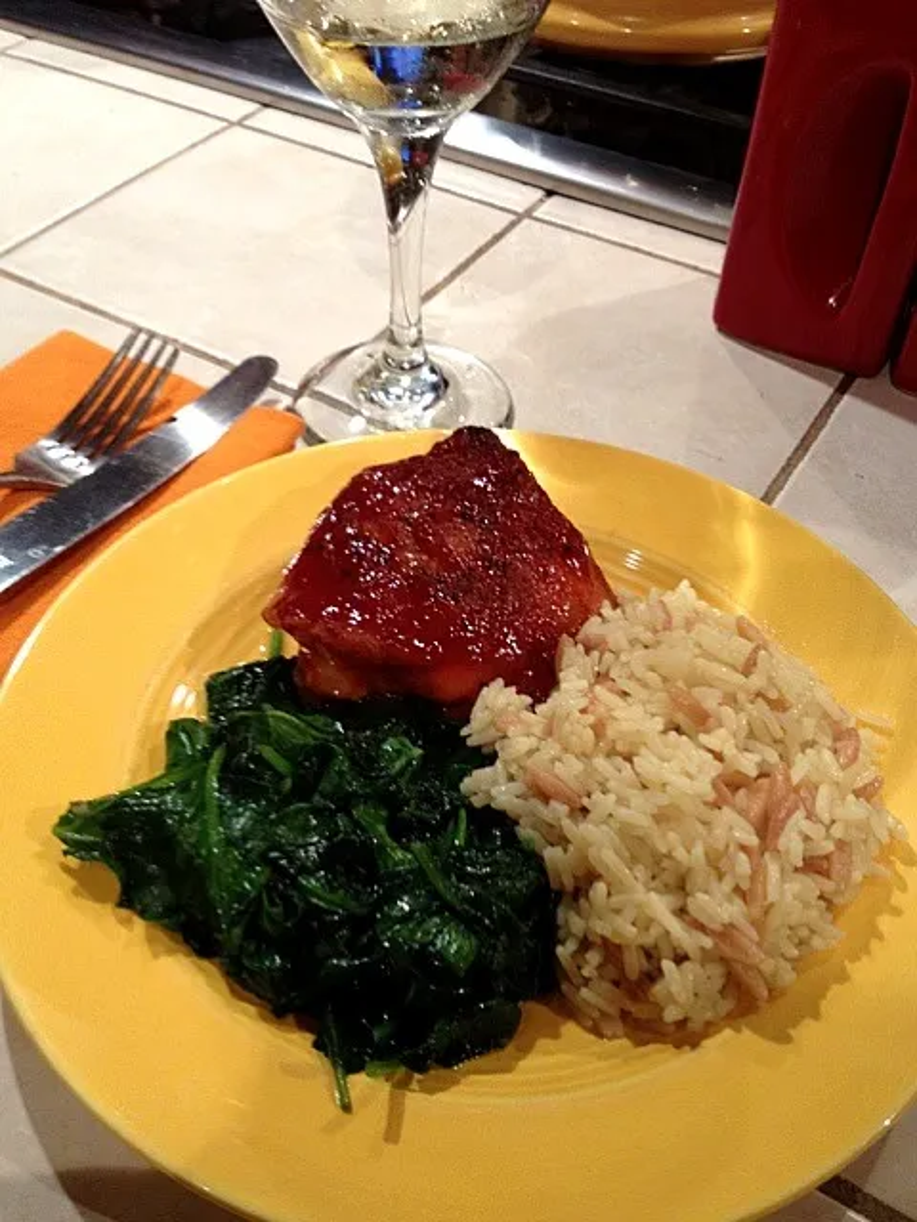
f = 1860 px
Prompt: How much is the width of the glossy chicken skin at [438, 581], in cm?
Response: Approximately 8.7 cm

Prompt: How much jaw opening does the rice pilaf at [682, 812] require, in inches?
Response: Approximately 4.2 in

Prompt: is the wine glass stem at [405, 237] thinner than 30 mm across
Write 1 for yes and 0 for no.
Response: 1

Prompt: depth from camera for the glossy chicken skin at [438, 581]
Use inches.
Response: Approximately 19.5 in

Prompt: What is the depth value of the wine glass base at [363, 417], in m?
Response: Approximately 0.632 m

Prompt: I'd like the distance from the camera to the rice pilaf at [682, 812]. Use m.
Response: Approximately 0.451 m

